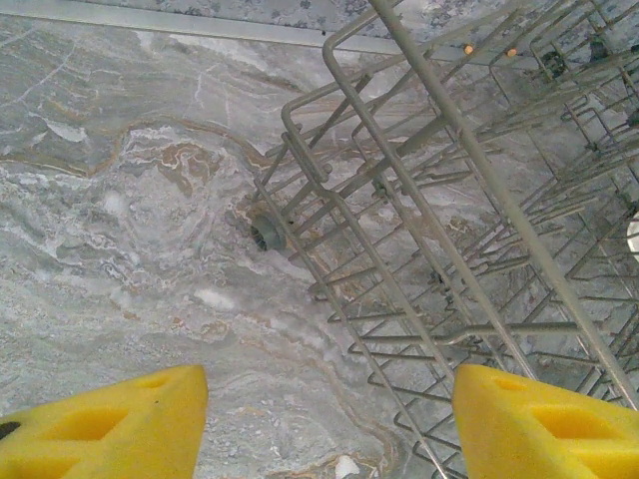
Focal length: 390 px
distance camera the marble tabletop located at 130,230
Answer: I'd say 31.3 centimeters.
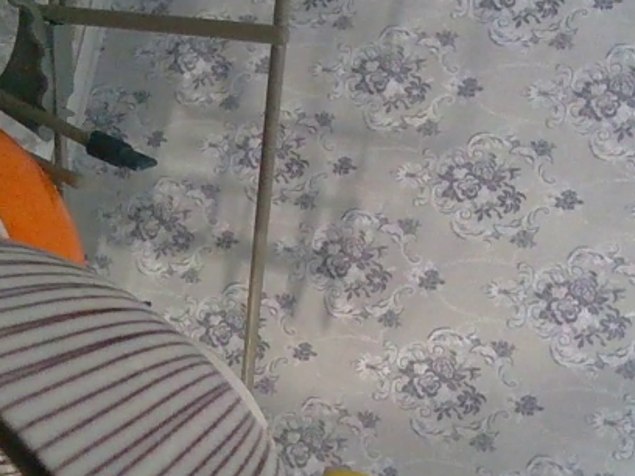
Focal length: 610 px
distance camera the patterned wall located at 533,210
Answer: I'd say 34.9 centimeters.
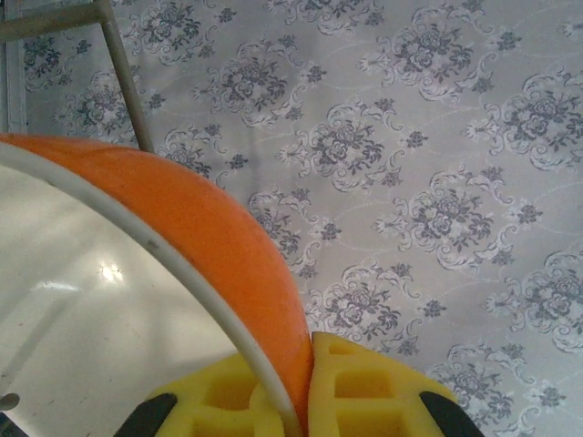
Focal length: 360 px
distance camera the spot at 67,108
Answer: I'd say 29.8 centimeters.
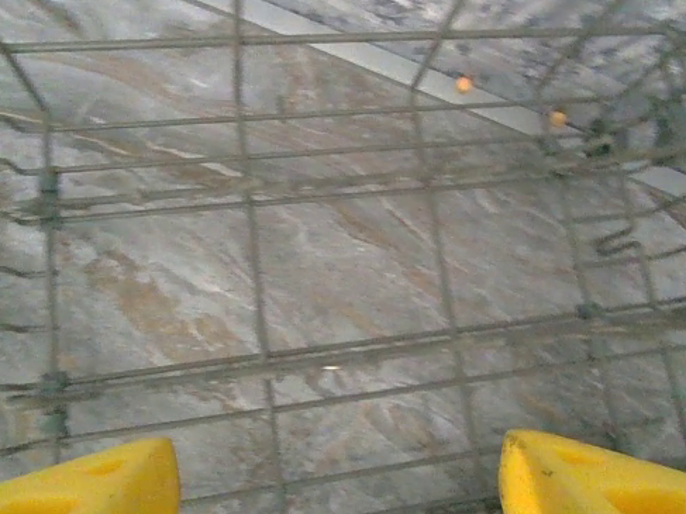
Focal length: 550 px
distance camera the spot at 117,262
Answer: I'd say 33.2 centimeters.
